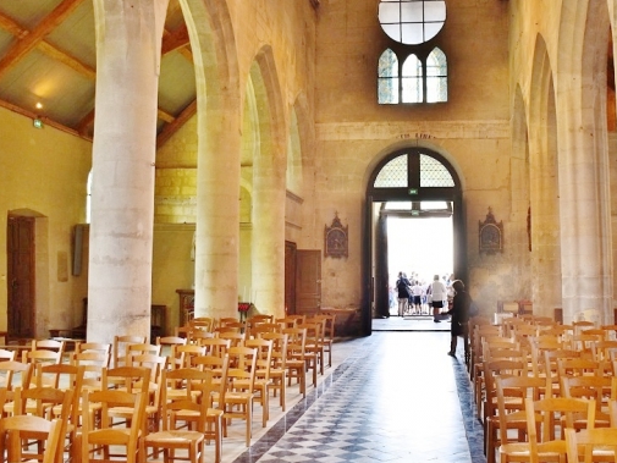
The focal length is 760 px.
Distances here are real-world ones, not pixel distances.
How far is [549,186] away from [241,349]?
11.6m

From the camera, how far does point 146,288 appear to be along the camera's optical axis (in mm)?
9756

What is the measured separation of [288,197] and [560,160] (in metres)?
8.25

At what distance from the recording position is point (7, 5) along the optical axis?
13.8m

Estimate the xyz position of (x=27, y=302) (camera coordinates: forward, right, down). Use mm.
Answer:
(17508, -6256, 1575)

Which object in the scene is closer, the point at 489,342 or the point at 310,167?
the point at 489,342

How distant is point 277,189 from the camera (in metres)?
17.5

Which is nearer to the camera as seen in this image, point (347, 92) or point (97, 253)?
point (97, 253)

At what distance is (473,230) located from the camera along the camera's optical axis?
20729mm

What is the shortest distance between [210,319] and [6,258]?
22.2ft

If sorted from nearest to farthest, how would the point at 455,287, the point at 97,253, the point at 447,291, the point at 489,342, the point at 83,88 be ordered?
the point at 489,342 < the point at 97,253 < the point at 455,287 < the point at 83,88 < the point at 447,291

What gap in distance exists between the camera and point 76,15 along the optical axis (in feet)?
49.9

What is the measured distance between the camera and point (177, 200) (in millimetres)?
20987

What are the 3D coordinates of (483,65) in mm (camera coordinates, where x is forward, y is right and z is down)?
(21075, 4907, -4671)

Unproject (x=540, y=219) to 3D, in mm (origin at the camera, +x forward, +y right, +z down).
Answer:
(16889, 5226, -273)

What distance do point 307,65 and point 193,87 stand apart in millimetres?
3105

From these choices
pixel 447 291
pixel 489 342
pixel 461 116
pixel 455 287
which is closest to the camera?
pixel 489 342

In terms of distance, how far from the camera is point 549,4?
13938 mm

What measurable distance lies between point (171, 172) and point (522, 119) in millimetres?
9640

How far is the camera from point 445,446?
680cm

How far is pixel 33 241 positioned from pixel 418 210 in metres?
14.0

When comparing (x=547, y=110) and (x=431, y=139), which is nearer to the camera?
(x=547, y=110)

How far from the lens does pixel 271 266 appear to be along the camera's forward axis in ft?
56.3
